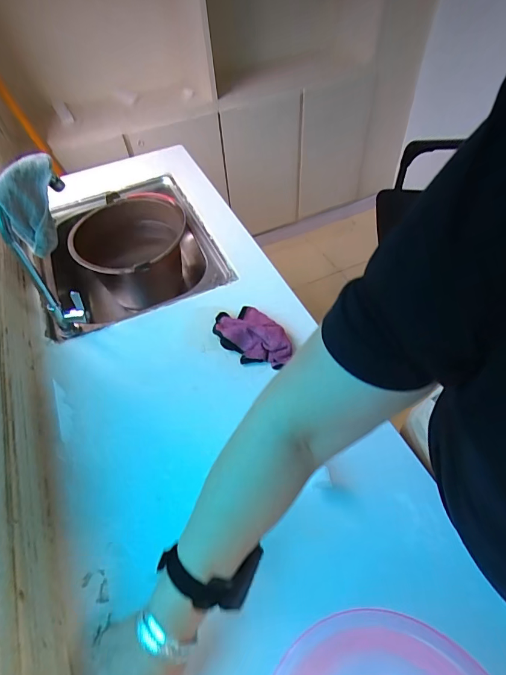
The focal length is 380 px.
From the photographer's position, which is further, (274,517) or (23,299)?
(23,299)

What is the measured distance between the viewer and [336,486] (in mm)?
517

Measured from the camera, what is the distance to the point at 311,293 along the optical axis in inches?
72.56

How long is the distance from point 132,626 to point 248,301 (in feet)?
1.791

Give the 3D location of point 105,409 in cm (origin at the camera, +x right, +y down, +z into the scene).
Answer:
(-24.7, 12.0, 63.4)

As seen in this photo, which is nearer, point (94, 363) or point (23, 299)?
point (94, 363)

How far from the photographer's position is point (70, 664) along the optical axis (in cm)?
42.3

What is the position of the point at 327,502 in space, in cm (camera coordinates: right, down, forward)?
(10.1, 22.2, 51.1)

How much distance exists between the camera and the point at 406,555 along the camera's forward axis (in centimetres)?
48.5

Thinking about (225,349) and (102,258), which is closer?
(225,349)

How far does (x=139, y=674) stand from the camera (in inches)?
13.64

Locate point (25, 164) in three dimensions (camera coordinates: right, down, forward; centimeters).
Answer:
(-35.9, -27.2, 59.9)

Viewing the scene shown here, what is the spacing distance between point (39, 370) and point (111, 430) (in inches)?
8.13

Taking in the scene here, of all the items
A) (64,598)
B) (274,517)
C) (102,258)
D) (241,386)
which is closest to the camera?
(274,517)

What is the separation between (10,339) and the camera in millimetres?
664

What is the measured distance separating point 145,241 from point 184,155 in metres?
0.292

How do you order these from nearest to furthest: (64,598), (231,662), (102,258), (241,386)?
(231,662)
(64,598)
(241,386)
(102,258)

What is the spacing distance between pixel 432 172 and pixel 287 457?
182.4 cm

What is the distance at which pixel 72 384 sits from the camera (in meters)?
0.667

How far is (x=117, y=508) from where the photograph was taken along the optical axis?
0.534 m

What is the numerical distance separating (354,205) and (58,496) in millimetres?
2432

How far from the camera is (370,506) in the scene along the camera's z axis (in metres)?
0.513

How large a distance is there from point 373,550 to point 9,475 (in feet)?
1.561
